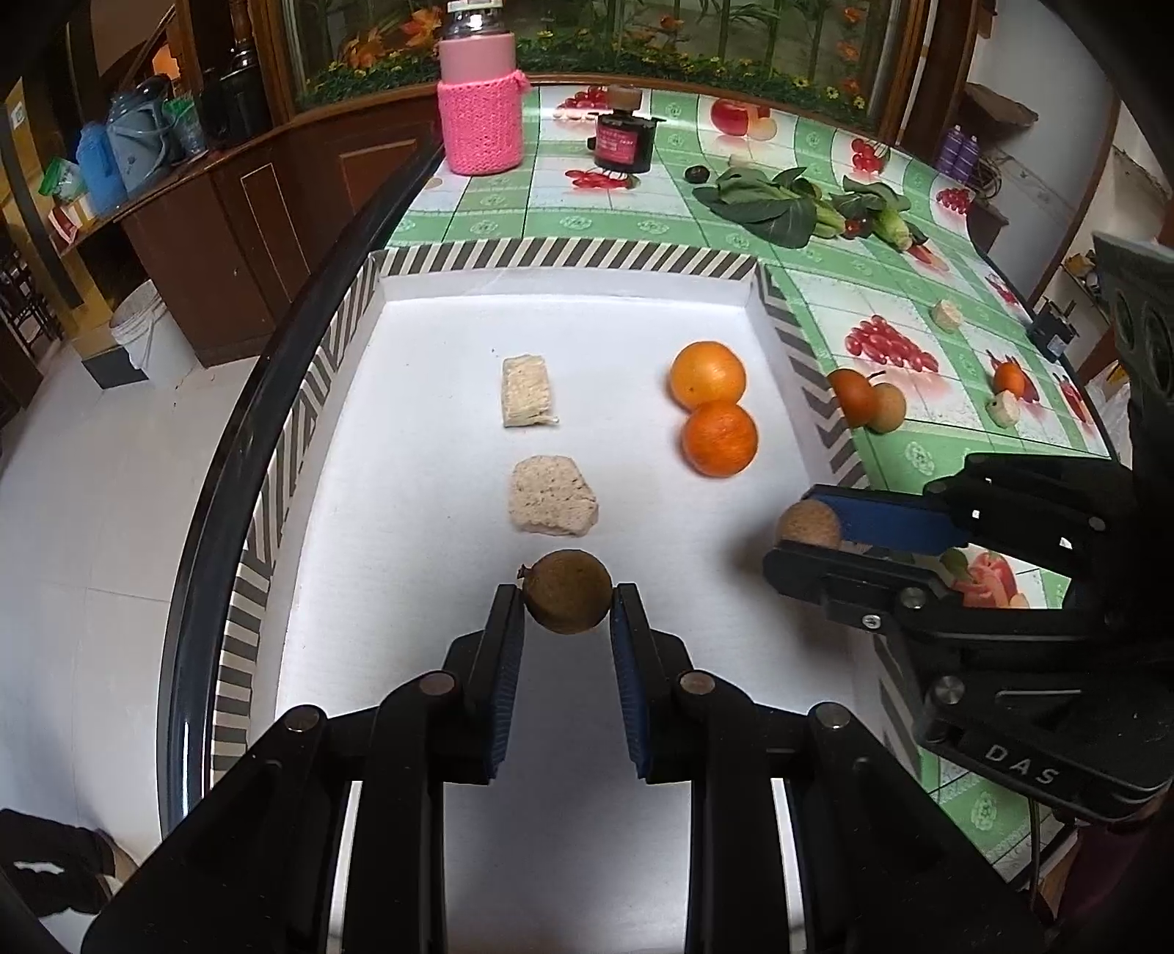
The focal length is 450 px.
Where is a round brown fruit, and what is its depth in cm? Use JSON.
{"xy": [569, 584], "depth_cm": 11.3}
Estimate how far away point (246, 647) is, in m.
0.117
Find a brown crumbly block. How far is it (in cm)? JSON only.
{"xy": [552, 498], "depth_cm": 16.0}
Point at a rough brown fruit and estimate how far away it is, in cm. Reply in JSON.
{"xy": [890, 402], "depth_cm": 19.0}
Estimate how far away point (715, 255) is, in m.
0.221
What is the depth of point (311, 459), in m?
0.172
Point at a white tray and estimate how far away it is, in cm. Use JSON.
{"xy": [564, 856], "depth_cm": 10.9}
